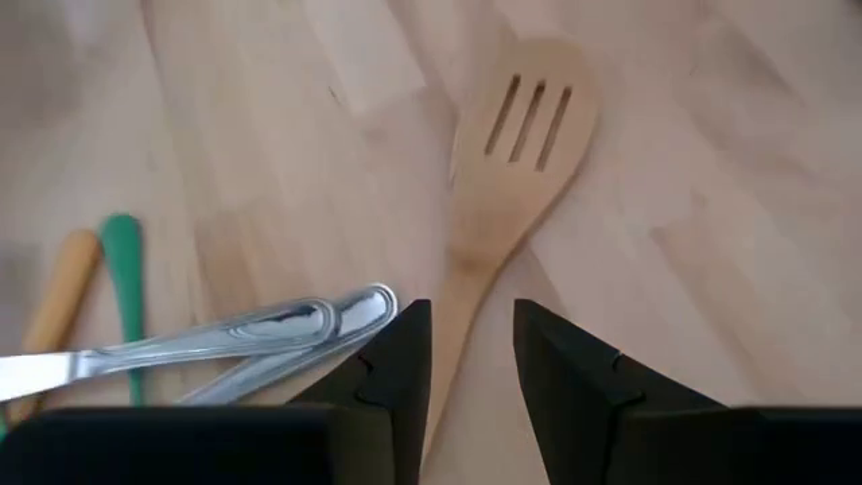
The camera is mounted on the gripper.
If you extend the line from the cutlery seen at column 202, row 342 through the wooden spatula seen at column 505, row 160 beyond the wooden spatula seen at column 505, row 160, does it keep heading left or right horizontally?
Right.
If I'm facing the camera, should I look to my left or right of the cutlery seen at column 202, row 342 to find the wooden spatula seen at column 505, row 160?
Left.
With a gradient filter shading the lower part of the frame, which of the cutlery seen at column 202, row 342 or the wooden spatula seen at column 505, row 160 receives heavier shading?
The cutlery.
